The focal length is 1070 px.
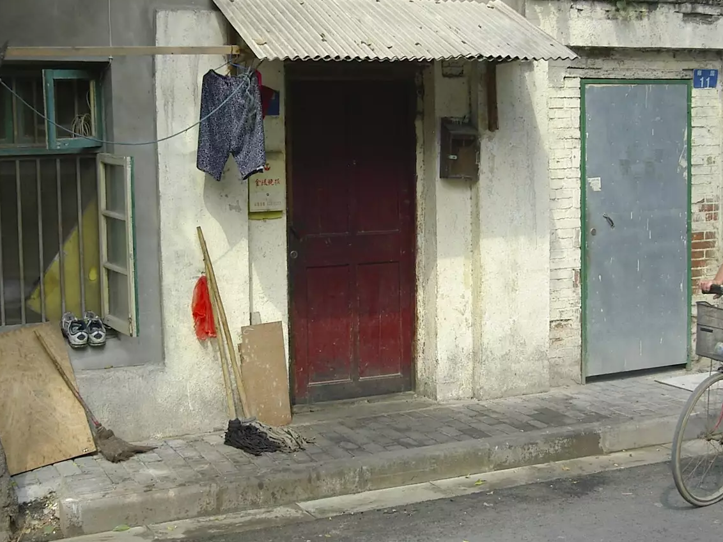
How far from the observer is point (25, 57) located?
690 cm

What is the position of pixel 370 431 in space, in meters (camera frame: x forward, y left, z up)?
(7.67, -0.06, -1.15)

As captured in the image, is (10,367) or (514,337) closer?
(10,367)

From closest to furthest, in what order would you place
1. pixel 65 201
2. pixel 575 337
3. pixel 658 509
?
pixel 658 509 → pixel 65 201 → pixel 575 337

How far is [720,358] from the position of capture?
5975 millimetres

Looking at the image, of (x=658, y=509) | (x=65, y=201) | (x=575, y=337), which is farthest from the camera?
(x=575, y=337)

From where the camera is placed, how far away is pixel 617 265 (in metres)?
9.16

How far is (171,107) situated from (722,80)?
5.13 meters

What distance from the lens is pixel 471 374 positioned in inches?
340

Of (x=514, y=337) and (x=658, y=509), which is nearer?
(x=658, y=509)

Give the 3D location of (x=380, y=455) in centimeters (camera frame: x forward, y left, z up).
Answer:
(701, -12, -121)

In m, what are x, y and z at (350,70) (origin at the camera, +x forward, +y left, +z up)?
(8.21, 0.08, 1.54)

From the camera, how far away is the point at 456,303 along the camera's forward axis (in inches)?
336

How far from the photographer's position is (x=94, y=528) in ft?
20.1

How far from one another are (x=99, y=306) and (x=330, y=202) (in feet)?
6.35

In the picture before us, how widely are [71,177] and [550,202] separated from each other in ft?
12.6

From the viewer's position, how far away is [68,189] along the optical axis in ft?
24.6

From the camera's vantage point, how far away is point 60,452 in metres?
6.95

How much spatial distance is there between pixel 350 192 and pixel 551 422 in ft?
7.71

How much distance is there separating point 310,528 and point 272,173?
2.78m

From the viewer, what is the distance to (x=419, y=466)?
275 inches

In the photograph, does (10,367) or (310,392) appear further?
(310,392)

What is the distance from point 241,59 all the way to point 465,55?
5.03 feet
